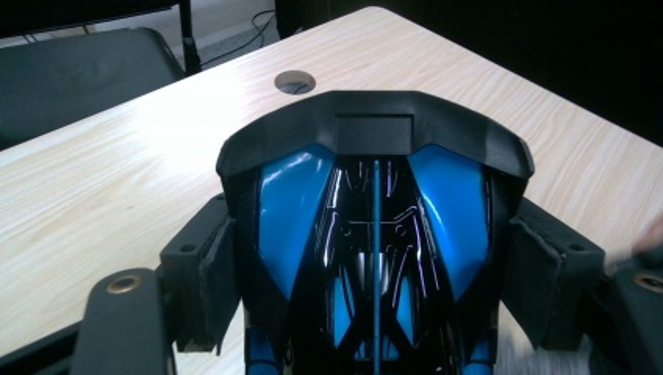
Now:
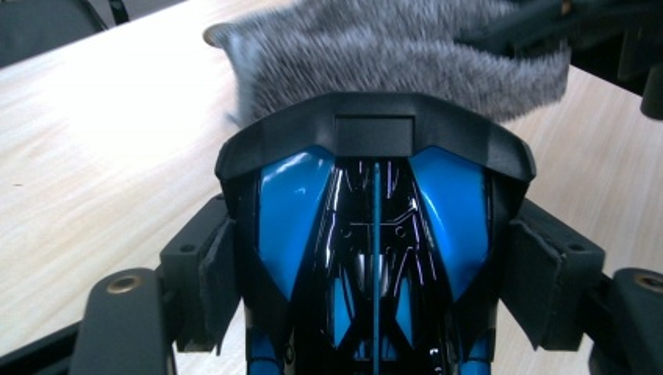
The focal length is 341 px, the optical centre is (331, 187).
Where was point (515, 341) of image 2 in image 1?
out of view
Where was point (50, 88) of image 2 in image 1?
[151, 124]
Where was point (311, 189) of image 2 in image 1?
moved
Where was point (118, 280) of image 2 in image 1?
on the gripper
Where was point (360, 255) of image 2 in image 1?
moved
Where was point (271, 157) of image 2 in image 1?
on the gripper
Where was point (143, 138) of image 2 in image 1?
hidden
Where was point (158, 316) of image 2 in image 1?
on the gripper
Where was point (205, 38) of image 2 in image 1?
[276, 84]
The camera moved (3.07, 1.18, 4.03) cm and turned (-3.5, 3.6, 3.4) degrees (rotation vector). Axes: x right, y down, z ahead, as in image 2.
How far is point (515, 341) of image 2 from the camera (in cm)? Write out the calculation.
Match in image 1: out of view, so can't triangulate
Estimated depth ≈ 20.6 cm
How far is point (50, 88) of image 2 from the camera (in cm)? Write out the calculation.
Match in image 1: (151, 124)
Lens distortion: small
Corrected for the turn = (151, 124) rotated by (3.5, -3.6, -3.4) degrees = (116, 111)
Disparity in x = 116 - 50 = 66 px
Pixels from centre = 116 - 331 = -215 px
Depth = (focal length × move right - pixels from centre × move ahead) / disparity = (341 × 3.07 - (-215) × 4.03) / 66 = (1046.87 - (-866.45)) / 66 = 1913.32 / 66 = 29.0 cm
